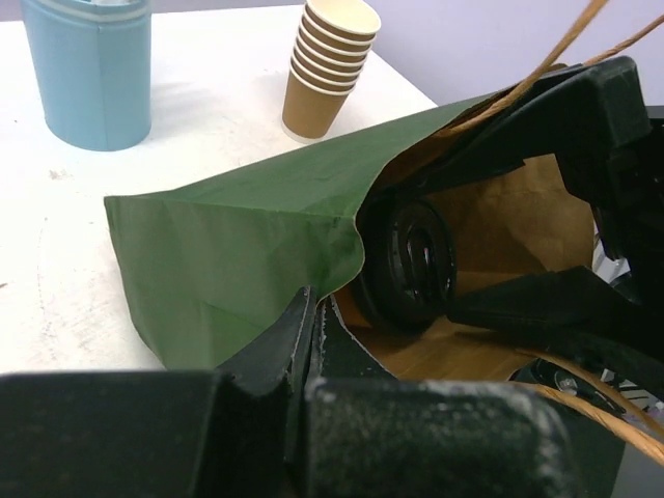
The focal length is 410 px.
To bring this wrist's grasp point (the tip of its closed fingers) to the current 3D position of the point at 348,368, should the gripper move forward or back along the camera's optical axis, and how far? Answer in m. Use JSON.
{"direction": "back", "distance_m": 0.071}

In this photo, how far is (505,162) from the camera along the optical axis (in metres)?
0.160

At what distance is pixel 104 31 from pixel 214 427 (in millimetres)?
406

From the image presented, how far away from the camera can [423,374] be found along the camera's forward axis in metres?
0.203

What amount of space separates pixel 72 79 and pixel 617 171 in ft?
1.391

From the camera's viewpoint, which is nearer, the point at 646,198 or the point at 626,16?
the point at 646,198

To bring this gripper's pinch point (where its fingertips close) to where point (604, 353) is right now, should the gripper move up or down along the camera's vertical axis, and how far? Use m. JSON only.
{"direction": "down", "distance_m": 0.023}

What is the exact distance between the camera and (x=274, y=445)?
5.5 centimetres

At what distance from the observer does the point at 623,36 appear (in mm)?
585

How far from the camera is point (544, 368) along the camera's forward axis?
38.3 centimetres

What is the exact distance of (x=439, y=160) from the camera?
0.187 m

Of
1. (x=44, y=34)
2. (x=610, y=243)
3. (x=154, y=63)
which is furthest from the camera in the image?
(x=154, y=63)

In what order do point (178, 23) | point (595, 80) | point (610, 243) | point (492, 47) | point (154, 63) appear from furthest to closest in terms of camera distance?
point (492, 47) → point (178, 23) → point (154, 63) → point (610, 243) → point (595, 80)

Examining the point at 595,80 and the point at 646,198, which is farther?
the point at 646,198

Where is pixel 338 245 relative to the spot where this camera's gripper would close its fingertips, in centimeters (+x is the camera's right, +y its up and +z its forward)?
(0.8, 2.0, -1.9)

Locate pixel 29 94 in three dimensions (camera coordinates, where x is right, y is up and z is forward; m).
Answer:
(-0.330, 0.175, 0.443)

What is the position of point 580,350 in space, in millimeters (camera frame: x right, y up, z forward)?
(109, -42, 176)

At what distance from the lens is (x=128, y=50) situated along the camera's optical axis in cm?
36.6

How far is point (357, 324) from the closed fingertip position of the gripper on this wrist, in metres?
0.079

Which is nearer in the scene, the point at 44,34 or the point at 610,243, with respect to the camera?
the point at 610,243

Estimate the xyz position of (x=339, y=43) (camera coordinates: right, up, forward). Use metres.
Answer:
(0.011, 0.226, 0.435)

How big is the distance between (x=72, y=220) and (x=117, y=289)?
86mm

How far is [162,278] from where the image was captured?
23.6 cm

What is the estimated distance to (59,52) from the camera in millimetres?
348

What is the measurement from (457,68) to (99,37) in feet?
2.051

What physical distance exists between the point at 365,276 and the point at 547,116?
106mm

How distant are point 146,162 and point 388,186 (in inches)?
13.32
